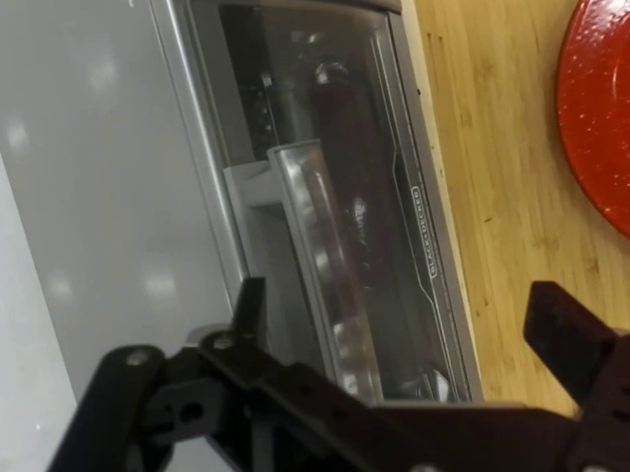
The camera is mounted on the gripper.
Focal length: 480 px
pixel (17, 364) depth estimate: 0.544 m.
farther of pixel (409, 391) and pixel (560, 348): Pixel (409, 391).
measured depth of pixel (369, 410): 0.087 m.
